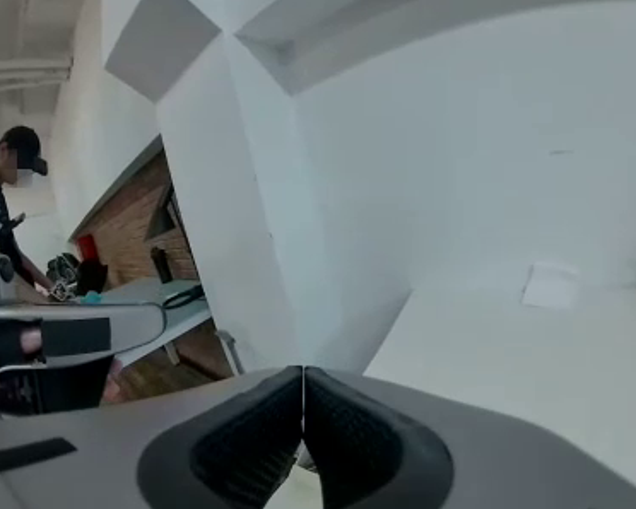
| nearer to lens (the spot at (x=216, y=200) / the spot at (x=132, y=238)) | spot at (x=216, y=200) |
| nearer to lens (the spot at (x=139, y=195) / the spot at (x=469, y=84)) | spot at (x=469, y=84) |
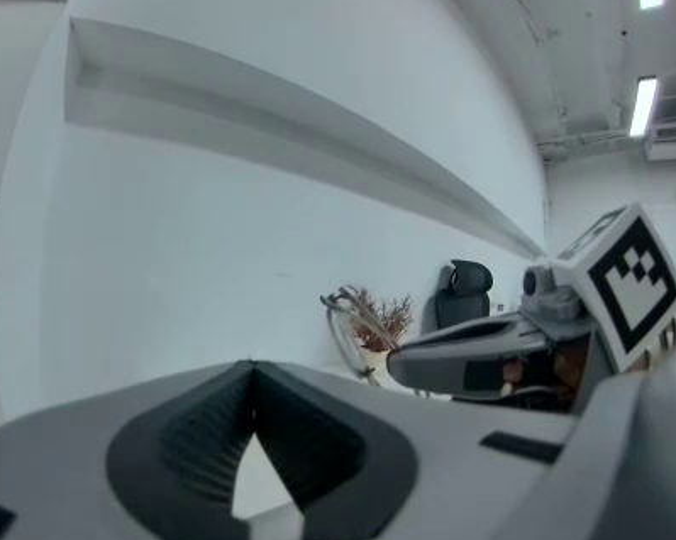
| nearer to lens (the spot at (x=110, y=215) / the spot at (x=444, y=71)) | spot at (x=110, y=215) |
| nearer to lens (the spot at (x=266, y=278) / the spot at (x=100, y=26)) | spot at (x=100, y=26) |
